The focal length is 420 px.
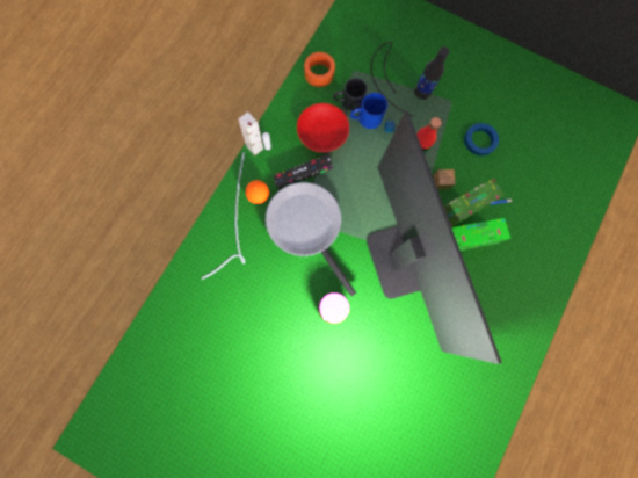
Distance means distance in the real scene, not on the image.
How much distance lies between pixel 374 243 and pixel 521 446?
1254 millimetres

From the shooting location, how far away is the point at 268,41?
2.223 m

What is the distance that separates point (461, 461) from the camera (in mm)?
1274

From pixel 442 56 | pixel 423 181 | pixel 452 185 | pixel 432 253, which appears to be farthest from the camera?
pixel 452 185

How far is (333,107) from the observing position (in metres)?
1.431

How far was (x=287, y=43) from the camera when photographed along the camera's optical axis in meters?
2.224

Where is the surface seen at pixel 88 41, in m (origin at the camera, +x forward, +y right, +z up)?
(2.182, -1.217, 1.048)

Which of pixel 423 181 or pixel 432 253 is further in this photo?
pixel 432 253

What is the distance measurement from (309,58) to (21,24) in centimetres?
179.1

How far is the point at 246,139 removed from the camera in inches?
53.16

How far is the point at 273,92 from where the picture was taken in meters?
2.168

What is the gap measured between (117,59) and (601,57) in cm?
215.6

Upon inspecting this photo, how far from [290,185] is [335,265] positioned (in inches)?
11.73

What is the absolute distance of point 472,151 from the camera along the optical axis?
1449mm

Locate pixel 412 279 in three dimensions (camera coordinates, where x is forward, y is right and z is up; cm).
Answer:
(135.7, 29.7, -12.6)

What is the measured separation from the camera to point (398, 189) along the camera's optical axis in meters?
1.163

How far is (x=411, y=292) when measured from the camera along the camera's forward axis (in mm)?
1349

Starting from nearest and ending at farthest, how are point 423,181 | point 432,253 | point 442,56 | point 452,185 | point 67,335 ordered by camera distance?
point 423,181
point 432,253
point 442,56
point 452,185
point 67,335

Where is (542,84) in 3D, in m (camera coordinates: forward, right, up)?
(1.521, 0.796, 0.554)

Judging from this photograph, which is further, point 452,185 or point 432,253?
point 452,185

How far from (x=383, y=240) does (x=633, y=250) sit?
149.1 cm

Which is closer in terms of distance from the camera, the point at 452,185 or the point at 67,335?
the point at 452,185

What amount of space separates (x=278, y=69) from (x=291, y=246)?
4.069 feet
